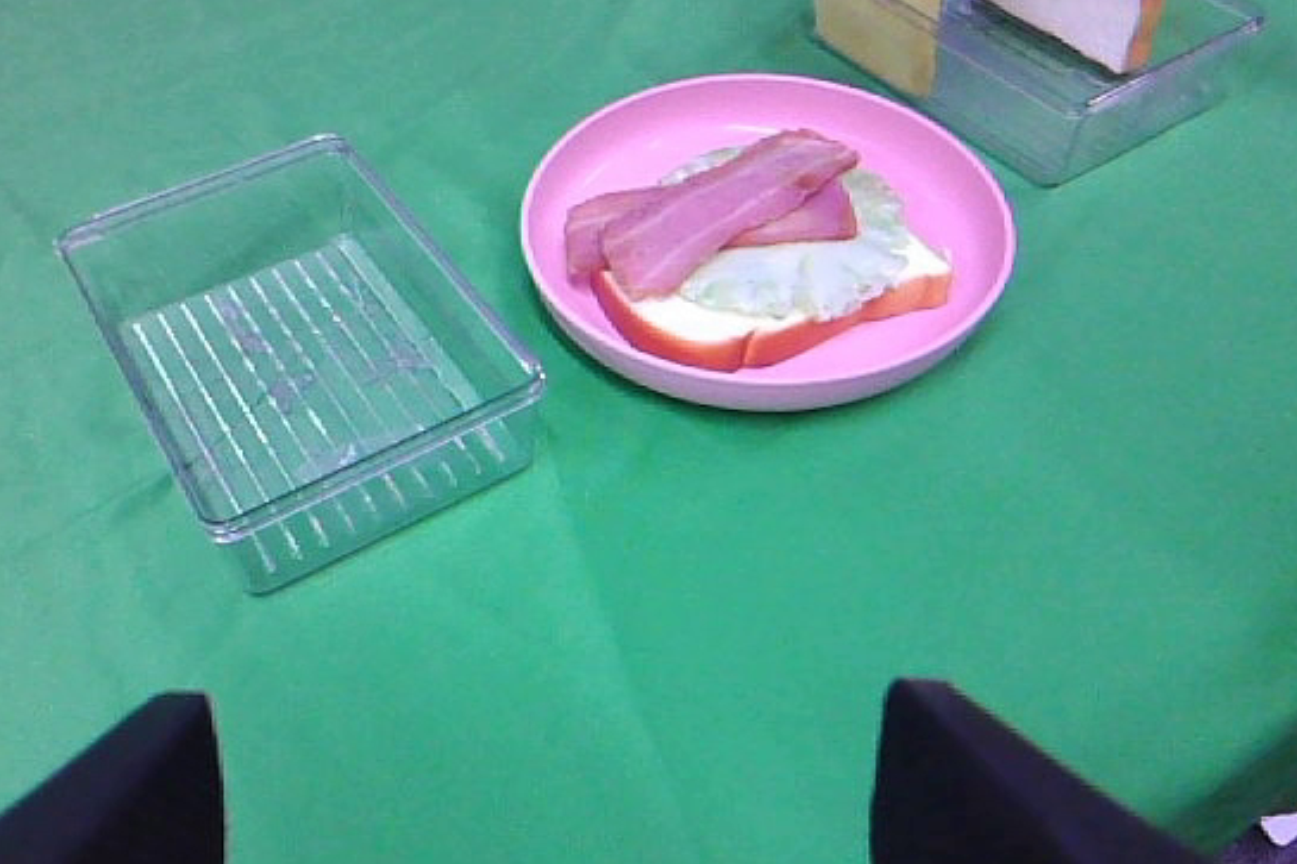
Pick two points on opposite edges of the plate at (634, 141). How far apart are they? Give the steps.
True size ≈ 20.7 cm
Edges: (522, 242), (1014, 242)
Size in the image = 1014 − 522 = 492 px
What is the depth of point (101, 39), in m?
0.693
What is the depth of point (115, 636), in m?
0.422
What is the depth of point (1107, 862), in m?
0.083
